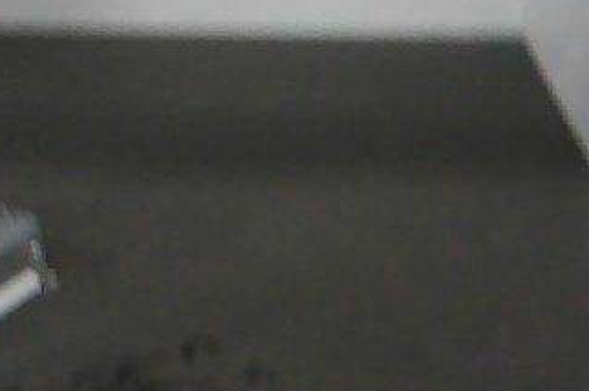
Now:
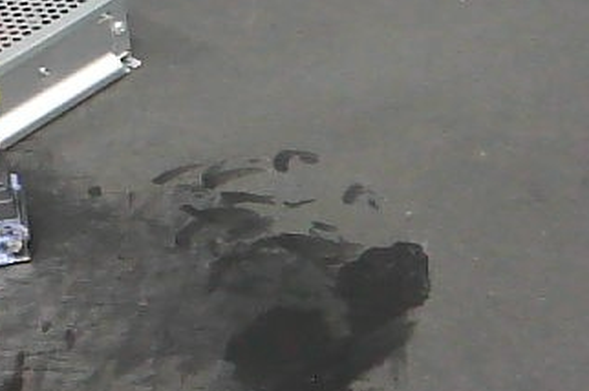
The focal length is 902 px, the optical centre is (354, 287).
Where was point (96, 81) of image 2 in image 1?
[16, 299]
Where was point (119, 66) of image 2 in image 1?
[38, 284]
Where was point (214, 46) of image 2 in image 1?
[125, 258]
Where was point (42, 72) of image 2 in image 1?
out of view
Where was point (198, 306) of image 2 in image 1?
out of view
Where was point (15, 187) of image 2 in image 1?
out of view
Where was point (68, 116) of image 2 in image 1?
out of view
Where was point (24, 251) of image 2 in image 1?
out of view
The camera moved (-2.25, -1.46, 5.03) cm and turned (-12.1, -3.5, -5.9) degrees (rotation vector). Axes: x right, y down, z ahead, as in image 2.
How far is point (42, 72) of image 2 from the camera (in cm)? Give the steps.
Match in image 1: out of view, so can't triangulate
Depth by eye ≈ 42.9 cm
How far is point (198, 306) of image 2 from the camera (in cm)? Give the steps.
Match in image 1: out of view, so can't triangulate
Depth by eye ≈ 36.4 cm
